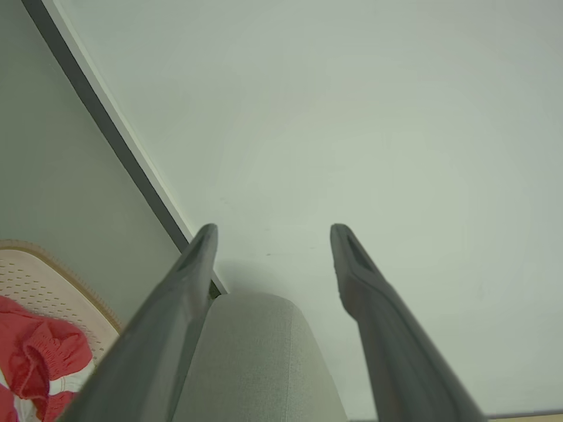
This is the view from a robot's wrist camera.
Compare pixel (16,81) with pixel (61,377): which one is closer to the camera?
Pixel (61,377)

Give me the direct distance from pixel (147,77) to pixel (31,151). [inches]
Approximately 9.5 inches

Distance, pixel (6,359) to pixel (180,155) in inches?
Approximately 17.1 inches

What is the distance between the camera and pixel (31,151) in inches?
Approximately 17.5 inches

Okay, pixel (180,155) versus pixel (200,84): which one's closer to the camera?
Pixel (200,84)

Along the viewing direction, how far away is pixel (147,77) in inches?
Approximately 21.2 inches

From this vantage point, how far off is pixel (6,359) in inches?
Approximately 12.2 inches

